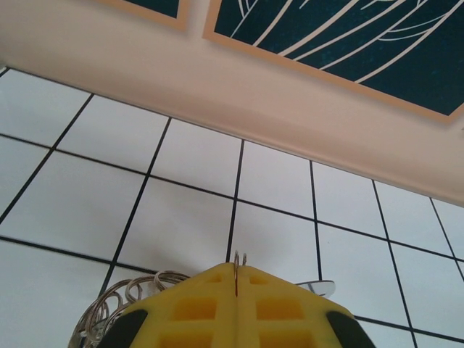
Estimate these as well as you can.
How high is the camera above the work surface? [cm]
25.8 centimeters
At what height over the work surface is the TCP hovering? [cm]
16.8 centimeters
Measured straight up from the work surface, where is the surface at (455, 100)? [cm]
13.2 centimeters
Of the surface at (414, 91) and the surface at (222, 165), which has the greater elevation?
the surface at (414, 91)
